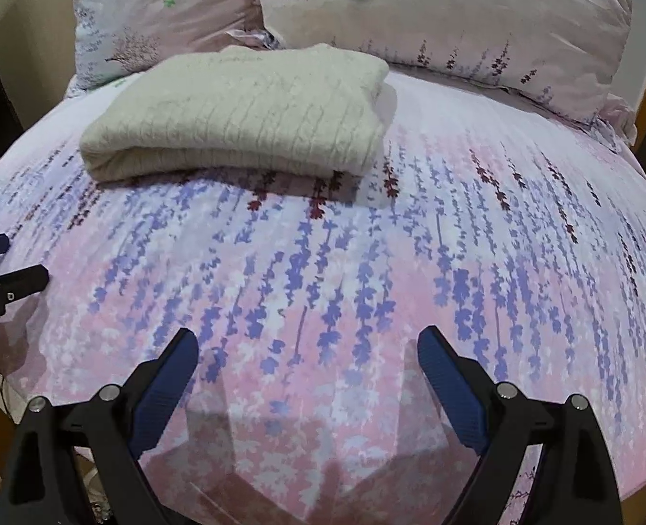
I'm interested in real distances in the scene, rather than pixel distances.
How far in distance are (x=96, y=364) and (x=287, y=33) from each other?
1.344 feet

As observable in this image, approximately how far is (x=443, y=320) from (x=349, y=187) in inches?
3.85

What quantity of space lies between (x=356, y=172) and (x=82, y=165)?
264 mm

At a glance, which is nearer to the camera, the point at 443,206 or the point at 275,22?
the point at 443,206

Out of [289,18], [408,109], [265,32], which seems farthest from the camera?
[265,32]

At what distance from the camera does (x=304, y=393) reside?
108 mm

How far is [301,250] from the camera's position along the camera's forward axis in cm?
15.0

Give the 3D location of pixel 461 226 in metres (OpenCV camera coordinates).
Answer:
(0.083, -0.021, 0.161)

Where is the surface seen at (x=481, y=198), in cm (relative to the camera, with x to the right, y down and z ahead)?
(10.9, -4.3, 17.7)

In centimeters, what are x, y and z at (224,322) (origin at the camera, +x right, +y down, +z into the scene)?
(-4.5, 2.8, 12.6)

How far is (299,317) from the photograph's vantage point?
0.421ft

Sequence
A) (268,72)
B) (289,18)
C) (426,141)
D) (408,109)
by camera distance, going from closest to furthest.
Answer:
(268,72) < (426,141) < (408,109) < (289,18)

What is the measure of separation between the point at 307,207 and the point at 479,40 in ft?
1.01

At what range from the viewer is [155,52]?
0.32m

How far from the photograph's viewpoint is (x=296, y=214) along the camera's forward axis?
6.46 inches

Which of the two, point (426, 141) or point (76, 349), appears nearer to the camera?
point (76, 349)

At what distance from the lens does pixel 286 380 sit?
11.2cm

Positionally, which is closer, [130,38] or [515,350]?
[515,350]

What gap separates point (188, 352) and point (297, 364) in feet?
0.15

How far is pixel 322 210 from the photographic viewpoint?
16.6 centimetres

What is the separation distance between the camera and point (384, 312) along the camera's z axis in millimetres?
131

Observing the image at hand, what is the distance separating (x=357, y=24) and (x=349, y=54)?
3.65 inches

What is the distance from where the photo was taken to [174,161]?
17.3 centimetres
